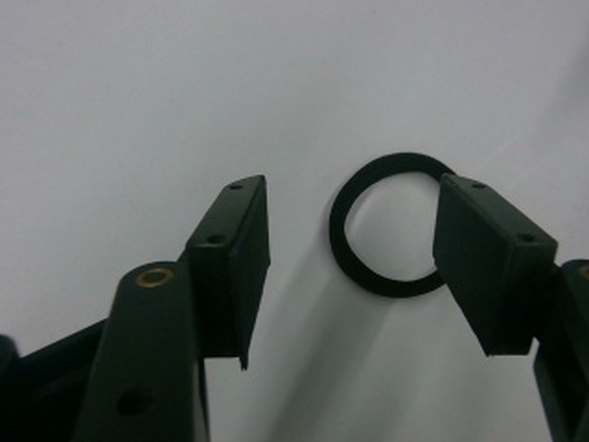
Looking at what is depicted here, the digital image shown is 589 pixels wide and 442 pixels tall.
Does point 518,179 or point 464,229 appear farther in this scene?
point 518,179

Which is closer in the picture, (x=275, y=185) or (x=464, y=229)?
(x=464, y=229)

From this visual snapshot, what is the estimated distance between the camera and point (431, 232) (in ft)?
0.43

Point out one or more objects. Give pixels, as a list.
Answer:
- ring [365, 271]

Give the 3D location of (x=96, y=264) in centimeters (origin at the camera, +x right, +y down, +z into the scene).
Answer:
(-6.4, 1.4, 13.5)

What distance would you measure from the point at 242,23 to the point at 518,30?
111 millimetres

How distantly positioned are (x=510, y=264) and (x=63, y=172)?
145 millimetres

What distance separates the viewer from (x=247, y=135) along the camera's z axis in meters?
0.15

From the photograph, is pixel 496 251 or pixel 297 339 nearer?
pixel 496 251

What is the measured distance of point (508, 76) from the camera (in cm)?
14.7

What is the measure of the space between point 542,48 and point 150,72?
0.503 feet

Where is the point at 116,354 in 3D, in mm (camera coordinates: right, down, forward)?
(-25, 19, 58)

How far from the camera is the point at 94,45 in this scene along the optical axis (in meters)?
0.16

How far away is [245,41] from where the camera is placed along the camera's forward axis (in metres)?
0.16

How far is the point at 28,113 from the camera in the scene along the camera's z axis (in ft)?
0.51

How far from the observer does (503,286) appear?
0.07 meters

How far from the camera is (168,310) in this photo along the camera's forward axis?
67mm

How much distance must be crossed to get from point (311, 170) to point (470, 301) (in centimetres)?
7.3
